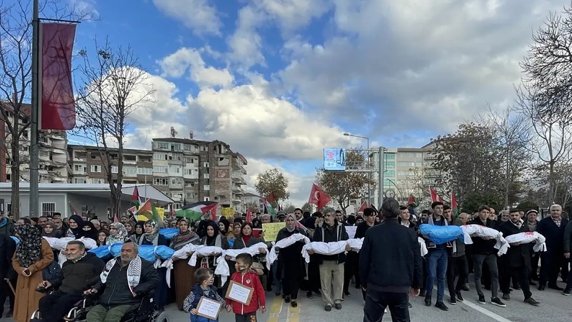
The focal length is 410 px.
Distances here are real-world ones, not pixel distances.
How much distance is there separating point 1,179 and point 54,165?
57.0ft

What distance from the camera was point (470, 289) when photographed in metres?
9.23

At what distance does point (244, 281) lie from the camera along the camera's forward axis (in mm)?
5586

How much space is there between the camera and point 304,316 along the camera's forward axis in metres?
7.13

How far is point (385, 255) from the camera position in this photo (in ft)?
15.9

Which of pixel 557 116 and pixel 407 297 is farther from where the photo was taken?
pixel 557 116

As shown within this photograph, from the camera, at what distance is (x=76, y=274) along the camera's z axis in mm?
6027

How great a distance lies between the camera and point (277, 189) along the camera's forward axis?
232ft

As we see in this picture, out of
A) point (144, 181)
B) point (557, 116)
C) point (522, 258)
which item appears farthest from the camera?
point (144, 181)

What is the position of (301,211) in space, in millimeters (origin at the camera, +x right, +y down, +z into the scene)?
(433, 1438, 11570)

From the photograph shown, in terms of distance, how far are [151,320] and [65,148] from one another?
74711 millimetres

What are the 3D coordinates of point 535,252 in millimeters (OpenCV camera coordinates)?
(5817, 2137, 9469)

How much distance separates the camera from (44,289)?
6.18 m

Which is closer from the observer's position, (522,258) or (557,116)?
(522,258)

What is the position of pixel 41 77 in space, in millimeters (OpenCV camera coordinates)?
(-5791, -1989, 9625)

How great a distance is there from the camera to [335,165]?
44.4 meters

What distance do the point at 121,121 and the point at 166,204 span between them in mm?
26584

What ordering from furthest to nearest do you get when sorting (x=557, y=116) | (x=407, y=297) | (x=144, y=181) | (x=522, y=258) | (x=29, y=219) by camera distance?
(x=144, y=181), (x=557, y=116), (x=29, y=219), (x=522, y=258), (x=407, y=297)

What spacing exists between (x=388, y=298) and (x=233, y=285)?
206cm

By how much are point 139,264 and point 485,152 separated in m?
27.2

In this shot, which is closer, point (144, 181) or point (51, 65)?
point (51, 65)

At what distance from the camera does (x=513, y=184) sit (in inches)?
1134

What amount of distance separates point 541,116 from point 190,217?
43.3 ft
